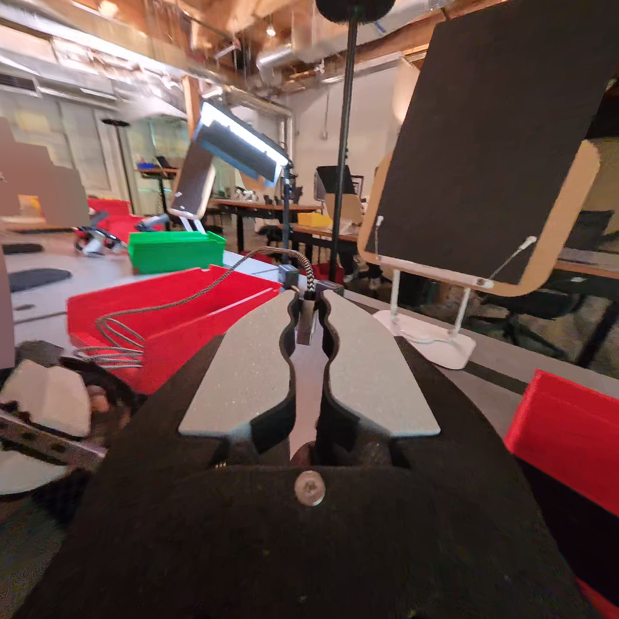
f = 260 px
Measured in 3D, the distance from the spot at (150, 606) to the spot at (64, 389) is 0.16 m.
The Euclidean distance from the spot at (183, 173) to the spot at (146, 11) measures 4.67 m.
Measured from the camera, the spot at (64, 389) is 0.15 m away.
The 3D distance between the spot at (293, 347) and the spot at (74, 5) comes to 5.32 m.
